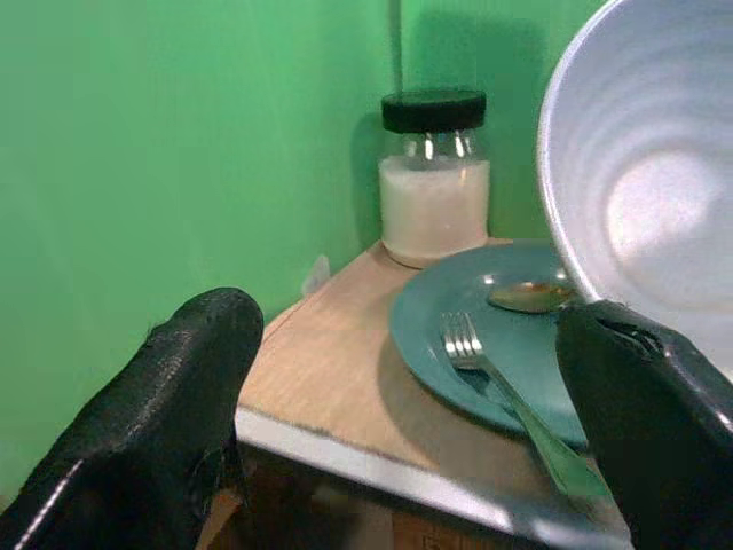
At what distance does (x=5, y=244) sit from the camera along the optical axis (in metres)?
0.22

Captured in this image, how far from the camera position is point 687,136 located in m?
0.19

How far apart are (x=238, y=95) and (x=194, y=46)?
4.4 centimetres

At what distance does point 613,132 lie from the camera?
189 mm

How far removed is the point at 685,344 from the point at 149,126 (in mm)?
285

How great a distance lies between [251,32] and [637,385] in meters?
0.34

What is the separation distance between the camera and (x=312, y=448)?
0.28m

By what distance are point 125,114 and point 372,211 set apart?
27.9 centimetres

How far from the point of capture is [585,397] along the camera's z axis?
0.284 ft

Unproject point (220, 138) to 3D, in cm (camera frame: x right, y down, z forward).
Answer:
(-10.2, -9.3, 31.8)

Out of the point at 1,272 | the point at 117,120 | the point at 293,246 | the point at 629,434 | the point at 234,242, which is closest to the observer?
the point at 629,434

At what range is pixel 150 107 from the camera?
10.64 inches

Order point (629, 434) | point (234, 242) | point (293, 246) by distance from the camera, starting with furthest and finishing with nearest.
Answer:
point (293, 246) > point (234, 242) > point (629, 434)

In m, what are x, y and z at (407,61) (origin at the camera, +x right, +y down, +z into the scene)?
(0.039, -0.224, 0.490)

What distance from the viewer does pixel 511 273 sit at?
384 millimetres

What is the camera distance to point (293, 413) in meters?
0.30

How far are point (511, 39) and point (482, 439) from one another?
36.5cm

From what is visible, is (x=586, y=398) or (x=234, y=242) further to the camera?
(x=234, y=242)

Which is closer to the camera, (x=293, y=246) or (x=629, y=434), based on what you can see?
(x=629, y=434)

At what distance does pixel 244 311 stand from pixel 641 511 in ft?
0.25

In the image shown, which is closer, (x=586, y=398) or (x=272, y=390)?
(x=586, y=398)

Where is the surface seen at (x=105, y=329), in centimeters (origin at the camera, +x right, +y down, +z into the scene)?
(-15.3, 3.2, 26.9)

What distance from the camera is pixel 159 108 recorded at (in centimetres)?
27.5
